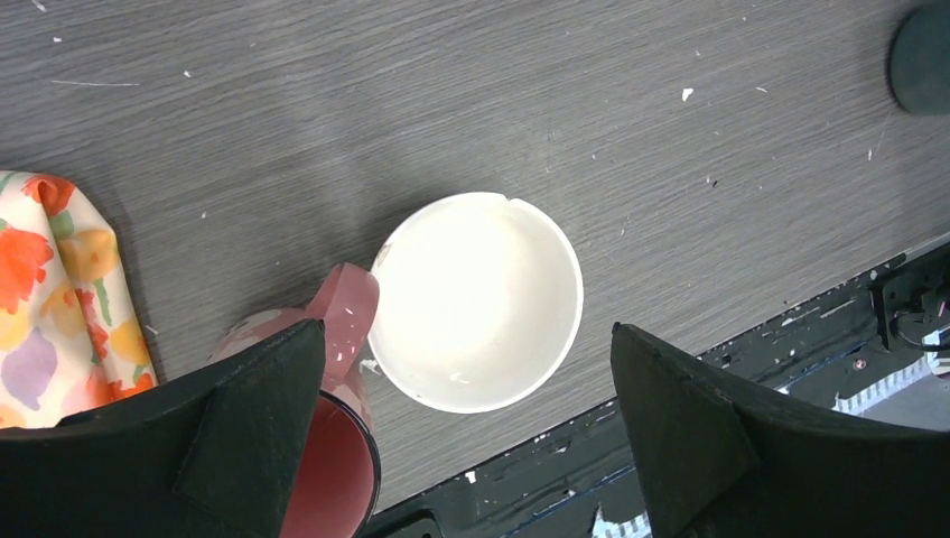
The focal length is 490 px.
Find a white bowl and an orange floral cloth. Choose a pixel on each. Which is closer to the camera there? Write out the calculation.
White bowl: pixel (476, 268), depth ~ 30.0 cm
Orange floral cloth: pixel (74, 352), depth ~ 22.1 cm
Comparison: 22.1 < 30.0
Closer to the camera: orange floral cloth
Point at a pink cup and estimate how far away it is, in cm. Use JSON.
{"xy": [334, 493], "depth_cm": 21.0}
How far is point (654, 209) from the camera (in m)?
0.339
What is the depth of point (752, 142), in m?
0.353
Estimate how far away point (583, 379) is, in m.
0.347
